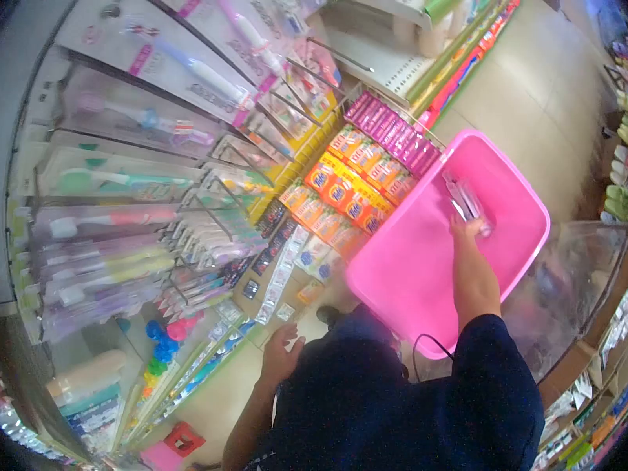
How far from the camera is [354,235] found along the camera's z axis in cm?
74.4

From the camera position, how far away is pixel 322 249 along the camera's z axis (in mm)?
774

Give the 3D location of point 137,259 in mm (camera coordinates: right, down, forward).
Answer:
(-219, 34, 244)

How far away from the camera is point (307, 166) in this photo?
2.553 feet

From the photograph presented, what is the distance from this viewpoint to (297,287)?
0.840m

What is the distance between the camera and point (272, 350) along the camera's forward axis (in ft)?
1.536

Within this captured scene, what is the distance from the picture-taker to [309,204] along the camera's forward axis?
0.763 metres

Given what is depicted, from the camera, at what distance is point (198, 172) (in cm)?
29.3

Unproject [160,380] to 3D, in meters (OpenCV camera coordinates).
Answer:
(-0.620, 0.603, 0.711)

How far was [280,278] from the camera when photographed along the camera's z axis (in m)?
0.838

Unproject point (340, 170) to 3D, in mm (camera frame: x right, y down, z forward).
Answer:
(79, -190, 695)

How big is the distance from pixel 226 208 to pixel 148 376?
79.6 centimetres

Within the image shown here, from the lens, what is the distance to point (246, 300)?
874 mm
